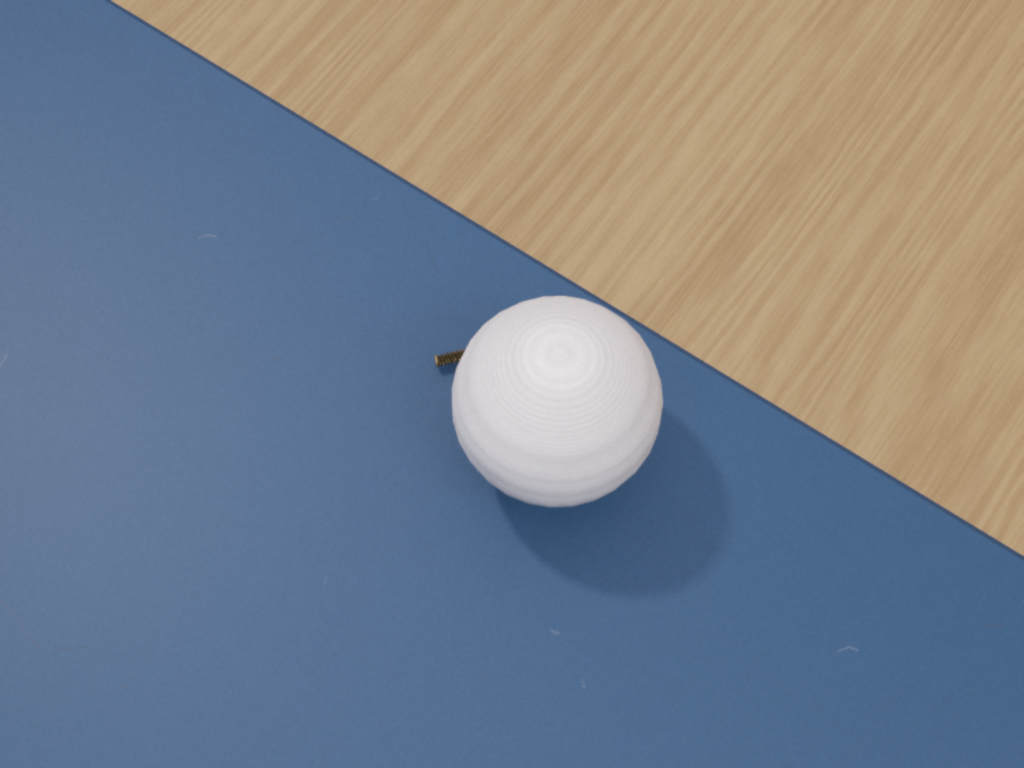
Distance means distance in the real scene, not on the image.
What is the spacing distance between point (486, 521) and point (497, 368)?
43 millimetres

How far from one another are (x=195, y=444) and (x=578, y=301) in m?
0.092

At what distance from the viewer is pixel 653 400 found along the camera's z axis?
318mm

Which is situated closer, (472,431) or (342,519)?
(472,431)

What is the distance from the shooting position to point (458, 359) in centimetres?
35.4

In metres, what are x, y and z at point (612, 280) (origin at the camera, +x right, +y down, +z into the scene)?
(0.084, -0.086, 1.322)

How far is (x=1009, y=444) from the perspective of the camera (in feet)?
4.127

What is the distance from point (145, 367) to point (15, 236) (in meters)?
0.048

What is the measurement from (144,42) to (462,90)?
1026 millimetres

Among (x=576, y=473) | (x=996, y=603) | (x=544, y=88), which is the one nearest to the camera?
(x=576, y=473)

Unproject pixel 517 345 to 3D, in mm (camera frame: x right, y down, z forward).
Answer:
(1, -8, 312)

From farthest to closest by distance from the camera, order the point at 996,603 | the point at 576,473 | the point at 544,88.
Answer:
the point at 544,88, the point at 996,603, the point at 576,473

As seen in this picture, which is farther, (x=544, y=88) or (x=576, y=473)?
(x=544, y=88)

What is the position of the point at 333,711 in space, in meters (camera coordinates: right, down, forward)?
(-0.036, 0.067, 0.322)

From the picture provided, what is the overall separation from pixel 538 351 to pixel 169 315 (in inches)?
3.89

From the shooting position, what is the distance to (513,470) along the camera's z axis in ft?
1.029

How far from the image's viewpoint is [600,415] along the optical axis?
1.011 ft

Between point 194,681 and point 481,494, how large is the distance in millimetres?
72

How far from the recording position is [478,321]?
361 mm

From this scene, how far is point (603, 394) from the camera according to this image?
30.8 centimetres

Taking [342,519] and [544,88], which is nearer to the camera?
[342,519]

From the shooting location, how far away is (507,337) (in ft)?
1.030

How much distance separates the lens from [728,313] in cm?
130.9
